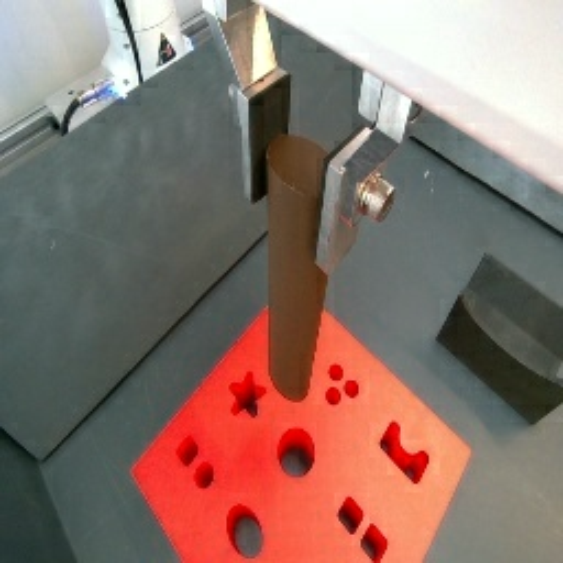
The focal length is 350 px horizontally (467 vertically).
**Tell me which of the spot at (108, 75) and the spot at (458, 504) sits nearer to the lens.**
The spot at (458, 504)

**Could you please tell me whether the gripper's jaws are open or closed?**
The gripper is closed around a brown cylindrical peg.

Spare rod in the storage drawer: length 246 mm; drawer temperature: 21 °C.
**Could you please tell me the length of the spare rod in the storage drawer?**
The spare rod is 246 mm long.

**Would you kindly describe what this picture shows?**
A robot gripper holds a brown cylindrical peg above a red board with variously shaped holes, on a dark grey surface with a dark block to the right.

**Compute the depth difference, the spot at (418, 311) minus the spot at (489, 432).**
7.2 cm

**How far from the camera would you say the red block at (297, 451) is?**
37.0 cm

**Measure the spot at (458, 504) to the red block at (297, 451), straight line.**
16.7 cm

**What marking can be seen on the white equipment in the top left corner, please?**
A triangular warning label

